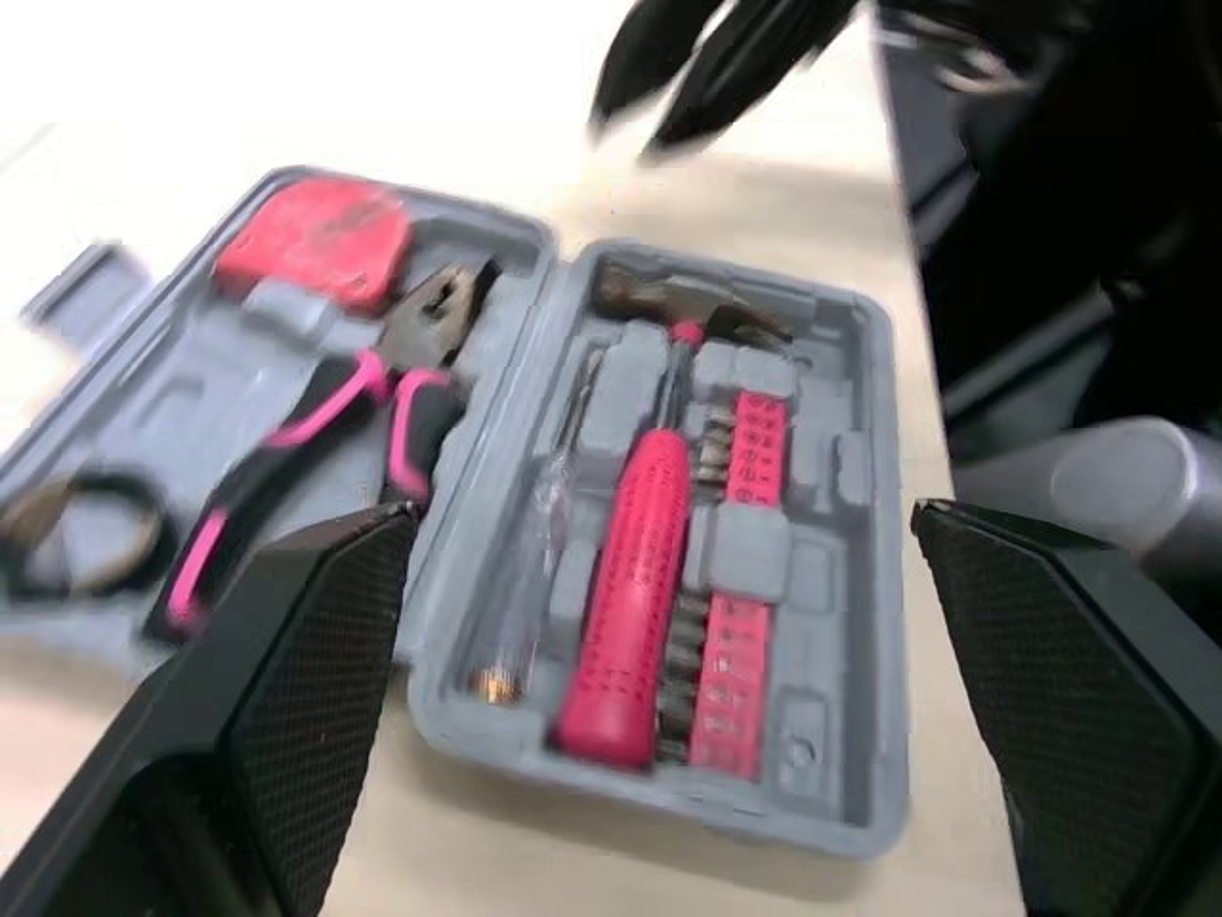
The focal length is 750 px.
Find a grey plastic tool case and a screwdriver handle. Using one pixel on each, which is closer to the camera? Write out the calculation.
Grey plastic tool case: pixel (180, 354), depth ≈ 23.7 cm
Screwdriver handle: pixel (604, 725), depth ≈ 17.4 cm
Depths: 17.4 < 23.7
Closer: screwdriver handle
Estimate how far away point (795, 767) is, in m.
0.177
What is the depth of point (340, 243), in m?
0.269
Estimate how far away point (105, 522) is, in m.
0.199
